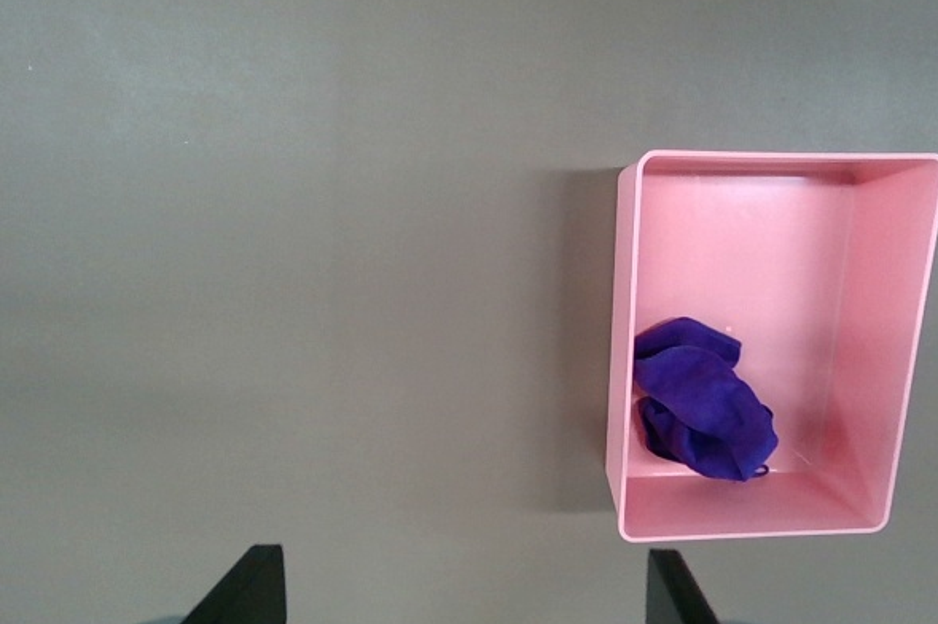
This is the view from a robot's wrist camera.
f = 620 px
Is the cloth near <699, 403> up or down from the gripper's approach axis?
down
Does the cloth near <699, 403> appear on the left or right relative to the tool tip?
right
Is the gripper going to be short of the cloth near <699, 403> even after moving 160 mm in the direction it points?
yep
